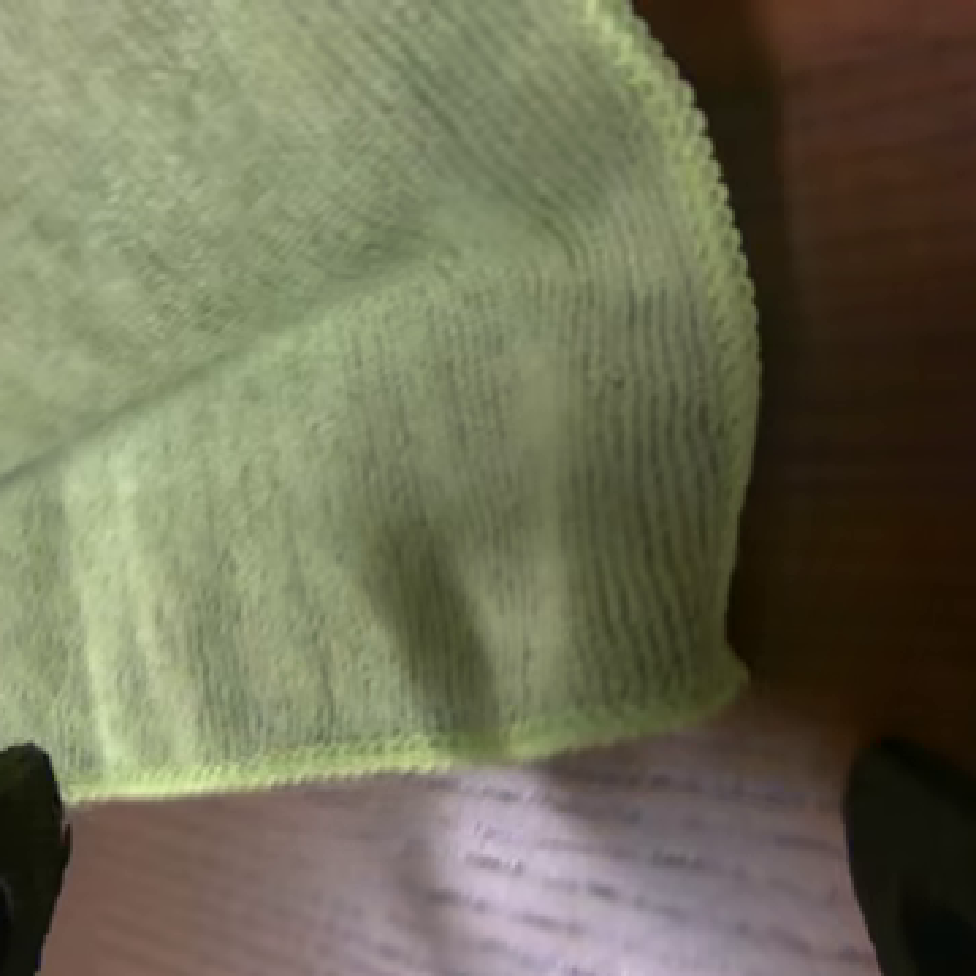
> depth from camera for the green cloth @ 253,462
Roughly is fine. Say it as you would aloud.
Twelve centimetres.
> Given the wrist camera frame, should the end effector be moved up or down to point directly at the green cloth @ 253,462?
Up.
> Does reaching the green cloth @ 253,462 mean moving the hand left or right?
Left.
